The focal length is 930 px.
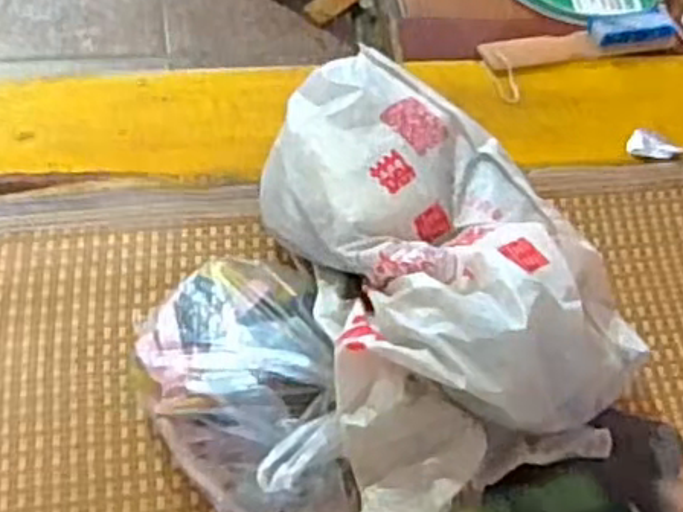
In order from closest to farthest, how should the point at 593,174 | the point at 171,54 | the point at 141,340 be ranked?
the point at 141,340
the point at 593,174
the point at 171,54

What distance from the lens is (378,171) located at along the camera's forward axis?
0.718m

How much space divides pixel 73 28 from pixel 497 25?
3.532 ft

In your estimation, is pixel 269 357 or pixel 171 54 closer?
pixel 269 357

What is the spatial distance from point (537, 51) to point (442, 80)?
0.383 feet

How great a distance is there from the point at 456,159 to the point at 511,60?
8.85 inches

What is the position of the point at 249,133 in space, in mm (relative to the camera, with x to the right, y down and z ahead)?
(-84, -111, 842)

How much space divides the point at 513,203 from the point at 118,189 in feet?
1.099

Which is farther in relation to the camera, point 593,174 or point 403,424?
point 593,174

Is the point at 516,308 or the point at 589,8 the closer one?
the point at 516,308

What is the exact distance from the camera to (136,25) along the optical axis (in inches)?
73.18

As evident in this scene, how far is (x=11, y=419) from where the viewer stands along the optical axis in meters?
0.693

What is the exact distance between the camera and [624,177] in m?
0.879

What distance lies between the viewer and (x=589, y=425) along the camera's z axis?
0.700 meters

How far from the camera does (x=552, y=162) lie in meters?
0.886

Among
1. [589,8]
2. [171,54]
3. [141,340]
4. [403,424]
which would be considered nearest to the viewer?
[403,424]

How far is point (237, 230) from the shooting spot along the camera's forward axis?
2.622ft

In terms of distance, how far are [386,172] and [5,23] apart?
4.281 feet

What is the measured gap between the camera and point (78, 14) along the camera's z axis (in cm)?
183.1

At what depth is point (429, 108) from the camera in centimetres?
76.3

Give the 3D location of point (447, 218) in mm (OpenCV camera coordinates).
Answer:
(82, -29, 729)

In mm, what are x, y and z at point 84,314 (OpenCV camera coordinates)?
(-208, 48, 745)

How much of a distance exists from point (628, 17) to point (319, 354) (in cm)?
58.4
